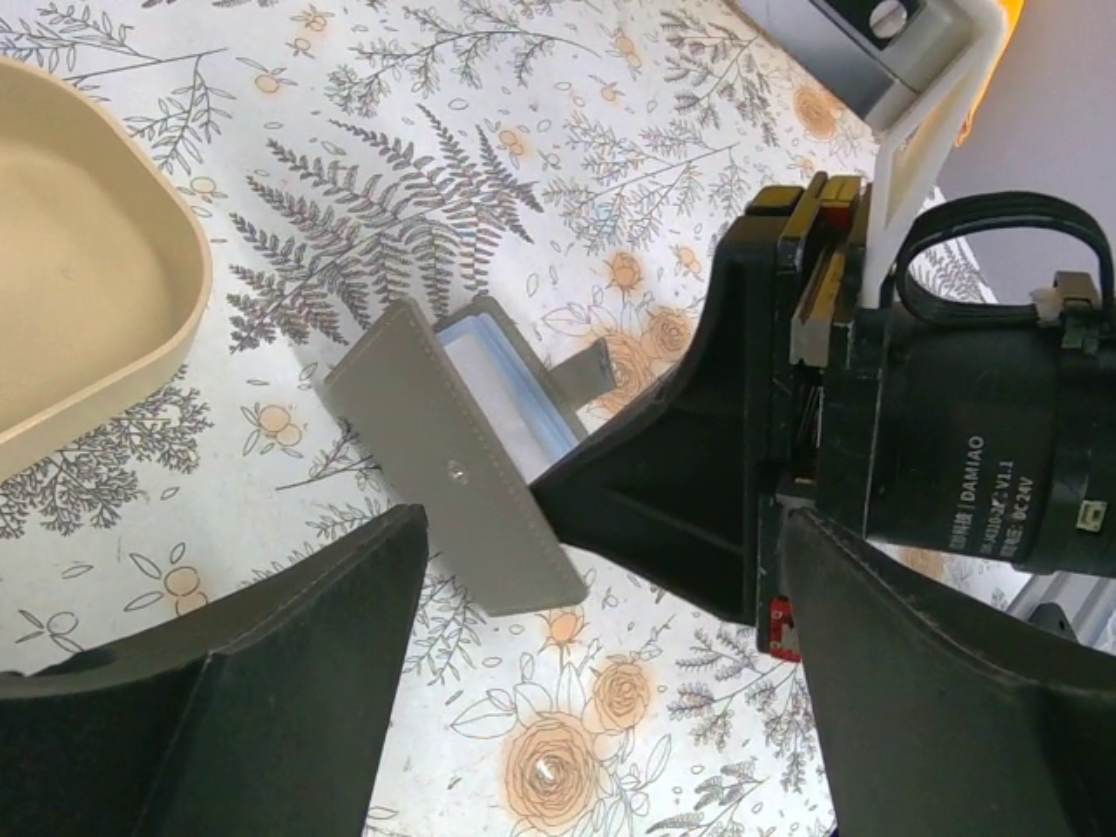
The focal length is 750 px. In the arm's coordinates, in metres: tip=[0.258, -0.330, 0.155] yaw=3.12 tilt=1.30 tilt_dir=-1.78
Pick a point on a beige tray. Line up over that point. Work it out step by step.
Beige tray: pixel (40, 244)
Where the gripper would land: (380, 606)
Offset right in the image ≈ -0.122 m
Offset up in the image ≈ 0.103 m
Image right, in the arm's axes = (cos(yaw), sin(yaw)) = (cos(3.12), sin(3.12)) = (-1.000, 0.022)
Image up, in the arm's axes = (-sin(yaw), cos(yaw)) = (-0.022, -1.000)
Move = offset right · image right + offset up · image up = -0.122 · (-1.000, 0.022) + 0.103 · (-0.022, -1.000) = (0.120, -0.106) m
Goal = tip + move = (0.258, -0.330) + (0.120, -0.106) = (0.378, -0.436) m
Distance to move = √(0.120² + (-0.106)²) = 0.160 m
Already lined up (within 0.02 m)? 0.160 ≥ 0.02, so no
